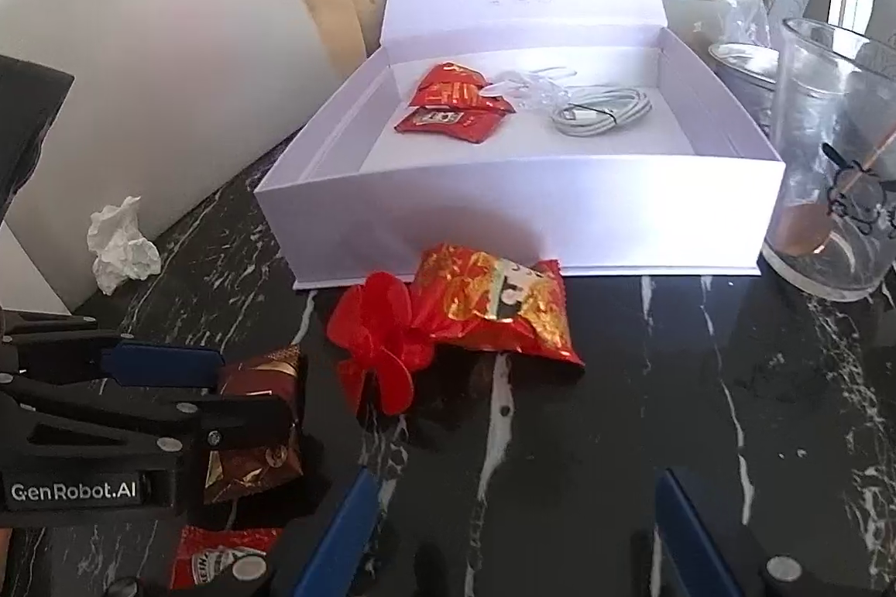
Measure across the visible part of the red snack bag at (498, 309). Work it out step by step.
Physical size ~ 3.3 cm
Edges: (492, 350), (506, 260)
Apparent size = sqrt((506 - 492)**2 + (350 - 260)**2) = 91 px
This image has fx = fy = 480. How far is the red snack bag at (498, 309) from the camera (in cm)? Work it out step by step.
Distance from the camera = focal length * physical size / apparent size = 480 * 3.3 / 91 = 17.4 cm
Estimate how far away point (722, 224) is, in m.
0.18
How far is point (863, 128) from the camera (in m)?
0.12
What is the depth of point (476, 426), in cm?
16.7
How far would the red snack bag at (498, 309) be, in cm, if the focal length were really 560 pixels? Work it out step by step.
Distance from the camera = focal length * physical size / apparent size = 560 * 3.3 / 91 = 20.3 cm
